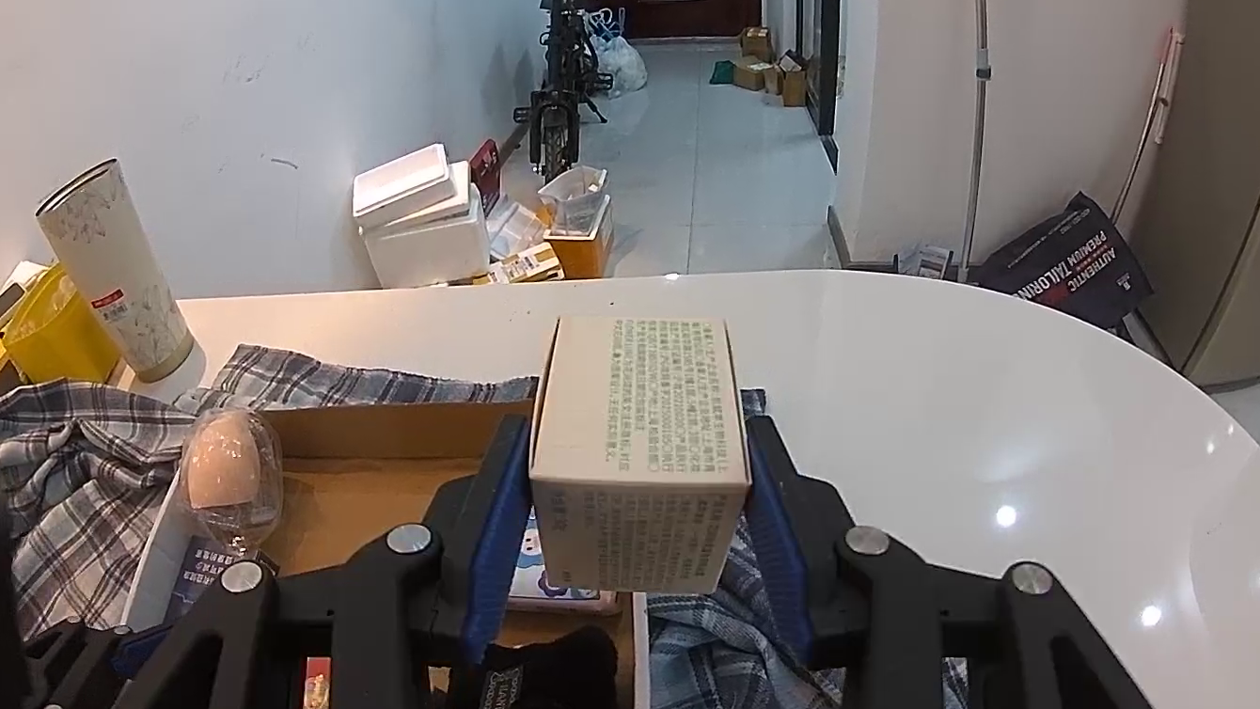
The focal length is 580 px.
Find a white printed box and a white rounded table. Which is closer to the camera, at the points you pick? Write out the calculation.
White printed box: at (642, 444), depth ≈ 10.7 cm
White rounded table: at (1009, 406), depth ≈ 27.6 cm
Comparison: 10.7 < 27.6
Closer to the camera: white printed box
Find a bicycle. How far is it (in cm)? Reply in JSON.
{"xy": [562, 68], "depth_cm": 224.8}
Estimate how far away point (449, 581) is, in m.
0.070
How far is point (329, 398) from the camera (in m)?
0.322
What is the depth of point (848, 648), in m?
0.061
